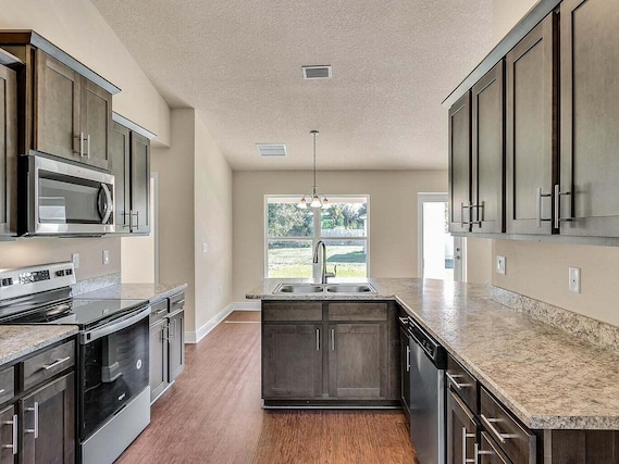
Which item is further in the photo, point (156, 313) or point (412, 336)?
point (156, 313)

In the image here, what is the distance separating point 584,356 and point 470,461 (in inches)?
23.2

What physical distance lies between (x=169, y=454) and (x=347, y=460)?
44.1 inches

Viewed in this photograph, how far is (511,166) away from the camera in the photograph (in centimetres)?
189

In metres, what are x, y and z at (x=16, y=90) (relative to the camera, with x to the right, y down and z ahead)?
(-1.51, -0.73, 2.23)

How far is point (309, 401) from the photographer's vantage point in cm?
325

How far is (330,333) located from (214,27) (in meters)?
2.79

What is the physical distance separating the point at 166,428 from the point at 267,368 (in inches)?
31.5

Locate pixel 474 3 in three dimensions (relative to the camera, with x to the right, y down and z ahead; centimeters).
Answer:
(128, -177, 323)

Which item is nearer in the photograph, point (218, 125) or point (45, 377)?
point (45, 377)

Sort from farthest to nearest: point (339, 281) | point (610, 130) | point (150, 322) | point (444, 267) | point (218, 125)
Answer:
1. point (444, 267)
2. point (218, 125)
3. point (339, 281)
4. point (150, 322)
5. point (610, 130)

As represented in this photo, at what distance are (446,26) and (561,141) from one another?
2473mm

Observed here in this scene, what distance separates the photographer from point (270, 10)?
11.3 ft

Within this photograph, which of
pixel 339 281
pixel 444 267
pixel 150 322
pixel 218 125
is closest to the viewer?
pixel 150 322

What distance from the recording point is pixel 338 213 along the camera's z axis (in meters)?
7.38

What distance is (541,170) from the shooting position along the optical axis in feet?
5.32

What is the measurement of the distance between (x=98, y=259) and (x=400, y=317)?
101 inches

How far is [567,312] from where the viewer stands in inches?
77.3

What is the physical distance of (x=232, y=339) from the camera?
17.7 ft

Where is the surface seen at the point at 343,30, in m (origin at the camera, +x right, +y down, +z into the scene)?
(0.29, -1.73, 3.63)

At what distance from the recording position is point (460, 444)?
172 cm

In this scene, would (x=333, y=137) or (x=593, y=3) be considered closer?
(x=593, y=3)

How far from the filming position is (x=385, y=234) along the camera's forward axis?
23.7ft
